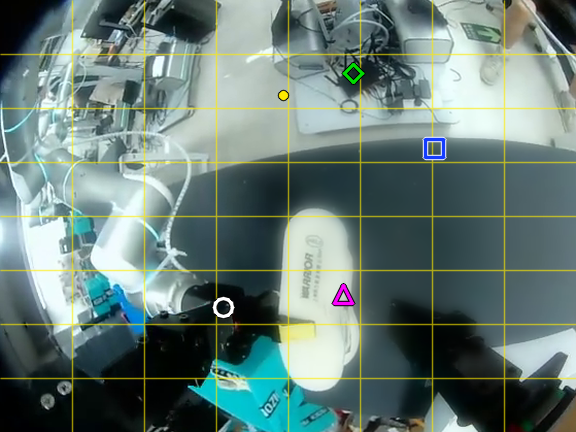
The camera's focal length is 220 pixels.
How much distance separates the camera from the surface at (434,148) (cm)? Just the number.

26.7

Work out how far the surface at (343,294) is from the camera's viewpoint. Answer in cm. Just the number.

20.1

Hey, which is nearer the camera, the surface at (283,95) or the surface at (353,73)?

surface at (353,73)

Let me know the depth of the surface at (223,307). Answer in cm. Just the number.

8.3

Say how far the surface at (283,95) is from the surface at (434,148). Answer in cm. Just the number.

108.9

